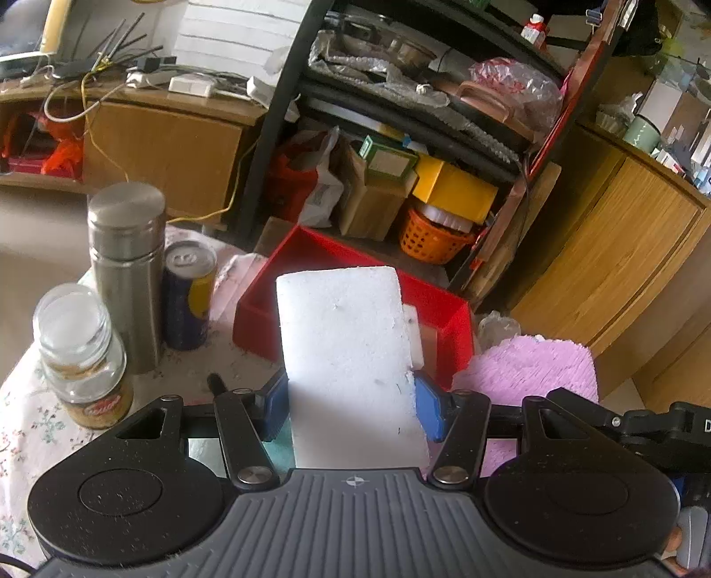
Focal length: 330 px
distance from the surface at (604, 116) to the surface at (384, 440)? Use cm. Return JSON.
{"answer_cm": 111.9}

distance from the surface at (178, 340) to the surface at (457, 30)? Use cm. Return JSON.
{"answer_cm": 80.5}

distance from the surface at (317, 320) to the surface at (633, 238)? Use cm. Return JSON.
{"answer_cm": 78.9}

